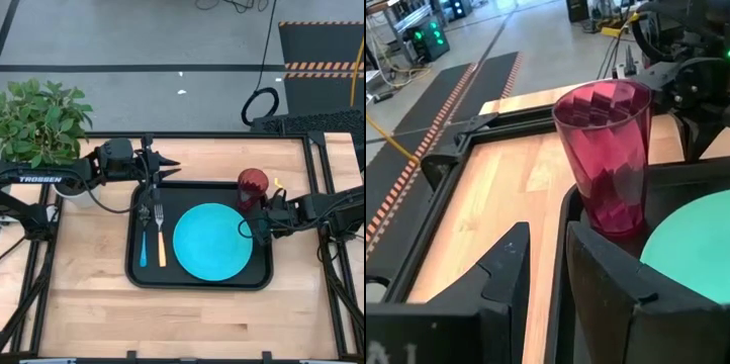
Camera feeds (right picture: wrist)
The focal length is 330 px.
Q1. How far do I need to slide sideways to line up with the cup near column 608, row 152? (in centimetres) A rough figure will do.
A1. 7 centimetres right.

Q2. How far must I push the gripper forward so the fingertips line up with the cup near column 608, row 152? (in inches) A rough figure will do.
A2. 7 inches.

